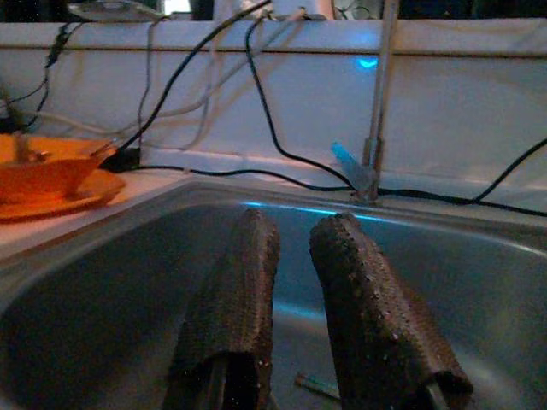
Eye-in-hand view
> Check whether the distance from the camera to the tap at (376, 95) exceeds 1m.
No
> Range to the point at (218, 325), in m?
That's 0.060m.
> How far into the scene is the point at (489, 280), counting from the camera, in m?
0.397m.
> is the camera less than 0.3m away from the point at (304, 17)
No
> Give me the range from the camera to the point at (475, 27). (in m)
0.417m, roughly.
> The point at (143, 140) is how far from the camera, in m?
Somewhere near 0.613m.
